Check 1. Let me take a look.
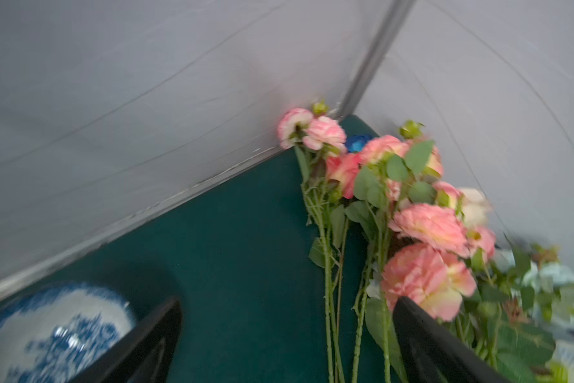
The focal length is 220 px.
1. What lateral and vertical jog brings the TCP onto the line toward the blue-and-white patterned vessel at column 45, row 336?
7.7 inches to the left and 3.6 inches down in the gripper frame.
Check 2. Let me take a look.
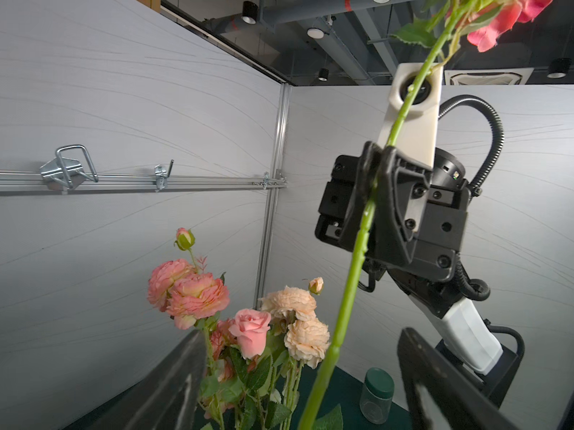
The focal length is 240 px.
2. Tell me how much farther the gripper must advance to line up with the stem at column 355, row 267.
About 1.6 inches.
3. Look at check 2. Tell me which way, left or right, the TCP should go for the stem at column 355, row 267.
Confirmed: right.
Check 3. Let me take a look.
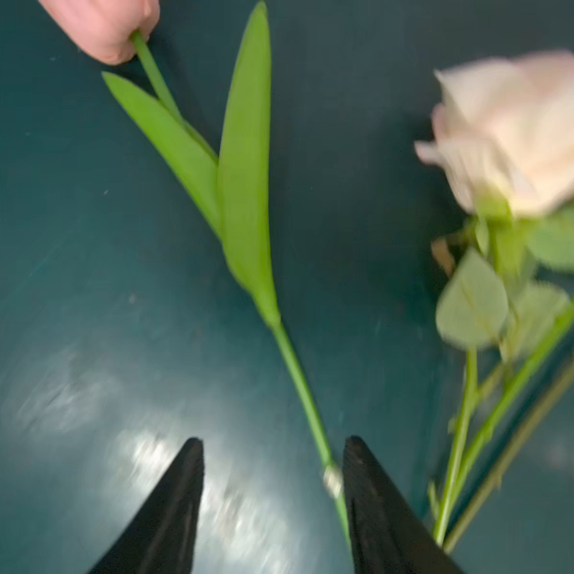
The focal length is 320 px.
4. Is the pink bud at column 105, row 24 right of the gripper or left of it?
The pink bud at column 105, row 24? left.
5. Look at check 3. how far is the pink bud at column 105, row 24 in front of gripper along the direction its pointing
Estimated 2.9 inches.
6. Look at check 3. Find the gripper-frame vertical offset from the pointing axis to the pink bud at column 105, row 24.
Move 4.4 inches up.
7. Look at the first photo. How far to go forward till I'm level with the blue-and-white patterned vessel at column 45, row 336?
1.8 inches from the fingertips.
